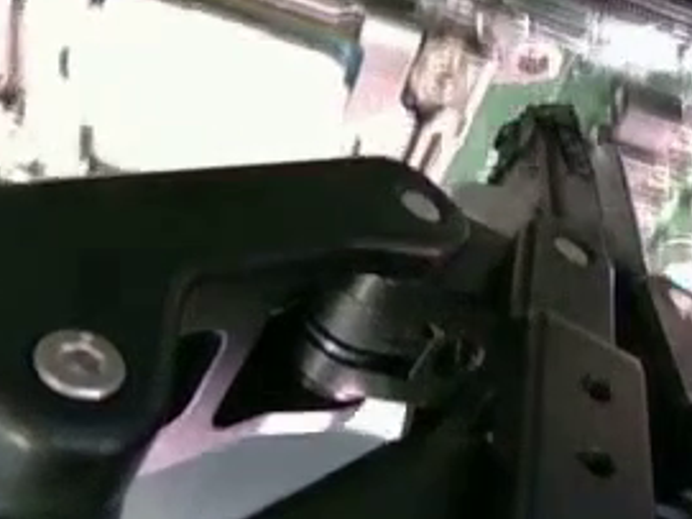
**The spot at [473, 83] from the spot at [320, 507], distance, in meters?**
roughly 0.102 m

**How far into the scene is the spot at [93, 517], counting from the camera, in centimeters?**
The camera is 7.9 cm from the spot at [93, 517].

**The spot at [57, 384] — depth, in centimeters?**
Maybe 7.5 cm.

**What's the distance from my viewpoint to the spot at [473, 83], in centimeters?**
It's about 16.5 cm away.

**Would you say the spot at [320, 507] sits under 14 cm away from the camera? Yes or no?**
yes

